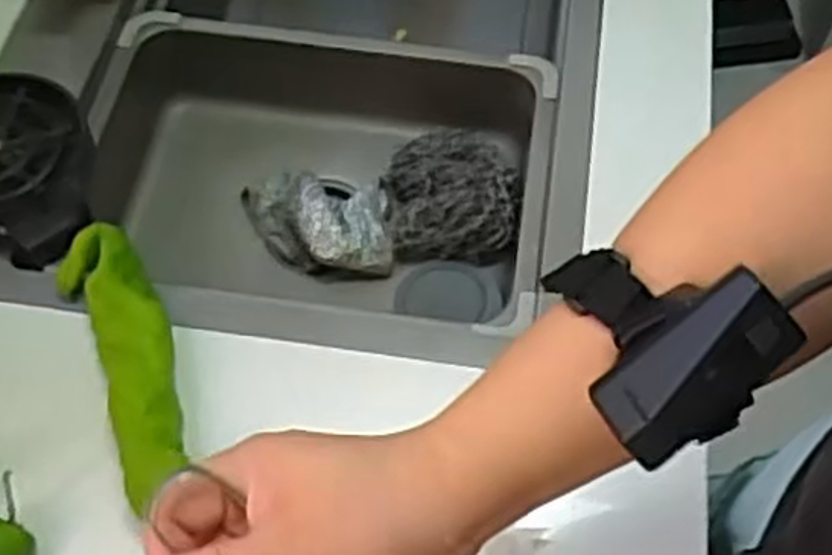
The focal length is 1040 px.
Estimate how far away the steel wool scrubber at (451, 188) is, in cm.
81.6
